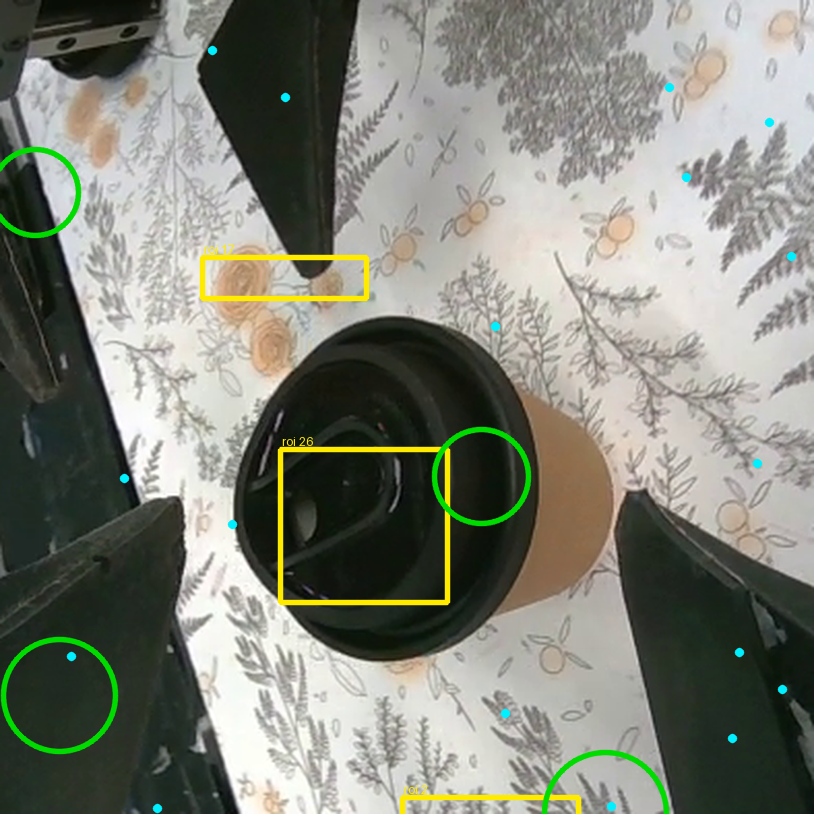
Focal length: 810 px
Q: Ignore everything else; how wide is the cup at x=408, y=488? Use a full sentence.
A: Width-wise, the cup at x=408, y=488 comes in at 8 centimetres.
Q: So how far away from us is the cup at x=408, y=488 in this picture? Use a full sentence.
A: The range from the camera to the cup at x=408, y=488 is 19 centimetres.
